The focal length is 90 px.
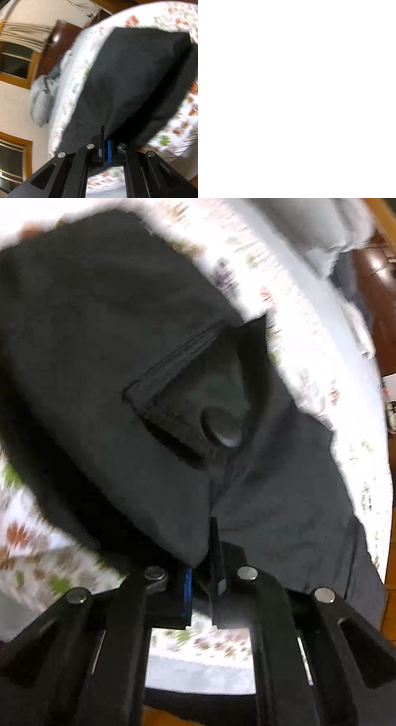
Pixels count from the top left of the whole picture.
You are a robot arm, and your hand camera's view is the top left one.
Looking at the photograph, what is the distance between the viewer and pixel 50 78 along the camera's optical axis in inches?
57.26

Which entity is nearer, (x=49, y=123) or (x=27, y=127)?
(x=49, y=123)

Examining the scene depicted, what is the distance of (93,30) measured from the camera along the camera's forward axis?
52.9cm

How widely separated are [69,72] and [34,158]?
174.9 cm

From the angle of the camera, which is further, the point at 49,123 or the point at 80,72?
the point at 49,123

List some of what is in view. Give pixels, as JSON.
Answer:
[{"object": "windows", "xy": [14, 61]}]

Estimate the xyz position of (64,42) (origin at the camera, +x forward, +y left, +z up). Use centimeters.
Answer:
(148.6, 67.2, 108.4)

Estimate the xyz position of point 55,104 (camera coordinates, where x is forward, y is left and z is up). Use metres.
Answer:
(1.167, 0.590, -0.064)

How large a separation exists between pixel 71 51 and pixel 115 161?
1.37 m

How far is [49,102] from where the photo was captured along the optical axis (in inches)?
48.71

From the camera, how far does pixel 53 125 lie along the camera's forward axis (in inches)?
38.57

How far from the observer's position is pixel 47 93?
118.3cm

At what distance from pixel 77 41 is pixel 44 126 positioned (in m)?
2.00

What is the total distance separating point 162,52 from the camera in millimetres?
85

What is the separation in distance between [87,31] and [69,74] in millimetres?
566

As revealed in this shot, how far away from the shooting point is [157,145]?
0.08 meters

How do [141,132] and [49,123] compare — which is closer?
[141,132]

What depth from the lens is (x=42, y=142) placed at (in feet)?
5.32
